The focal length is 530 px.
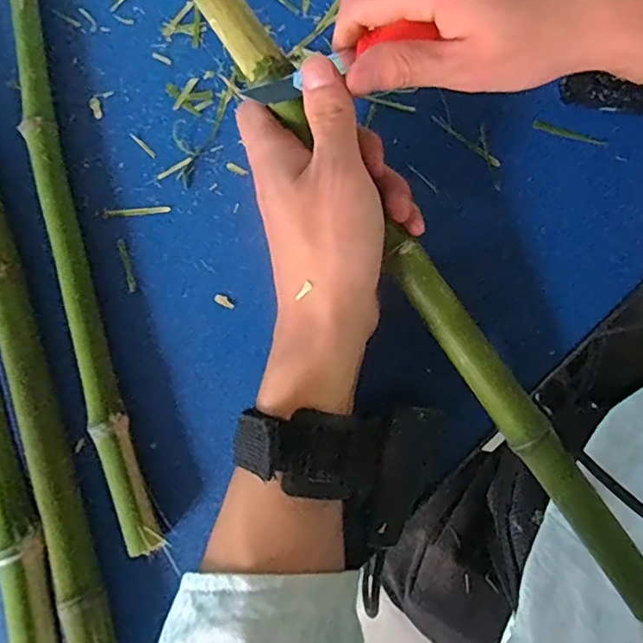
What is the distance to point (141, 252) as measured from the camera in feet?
1.083

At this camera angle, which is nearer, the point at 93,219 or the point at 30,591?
the point at 30,591

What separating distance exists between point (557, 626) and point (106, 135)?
44.6 centimetres

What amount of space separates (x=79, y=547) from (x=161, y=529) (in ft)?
0.142

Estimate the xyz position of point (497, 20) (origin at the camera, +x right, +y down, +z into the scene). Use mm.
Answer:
(81, -138, 219)

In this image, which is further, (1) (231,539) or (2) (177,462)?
(2) (177,462)

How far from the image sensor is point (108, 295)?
12.82 inches

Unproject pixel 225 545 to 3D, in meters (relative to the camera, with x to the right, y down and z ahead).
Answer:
(-0.039, 0.092, 0.241)

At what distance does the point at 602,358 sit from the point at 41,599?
1.614ft

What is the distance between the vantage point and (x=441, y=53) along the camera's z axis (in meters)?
0.237

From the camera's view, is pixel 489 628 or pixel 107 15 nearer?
pixel 107 15

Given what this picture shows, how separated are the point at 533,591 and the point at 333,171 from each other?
349 millimetres

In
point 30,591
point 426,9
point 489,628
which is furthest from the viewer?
point 489,628

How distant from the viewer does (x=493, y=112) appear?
0.311 metres

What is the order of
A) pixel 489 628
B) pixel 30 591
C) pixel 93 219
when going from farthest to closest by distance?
pixel 489 628 → pixel 93 219 → pixel 30 591

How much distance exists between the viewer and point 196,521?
304 millimetres

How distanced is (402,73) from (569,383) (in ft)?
1.315

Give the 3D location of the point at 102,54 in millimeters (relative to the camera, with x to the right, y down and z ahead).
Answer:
(-147, -182, 352)

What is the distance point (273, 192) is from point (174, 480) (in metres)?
0.167

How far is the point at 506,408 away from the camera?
27.4cm

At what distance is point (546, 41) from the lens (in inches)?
8.68

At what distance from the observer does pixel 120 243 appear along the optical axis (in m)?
0.331

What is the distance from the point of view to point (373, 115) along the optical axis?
32.1 centimetres
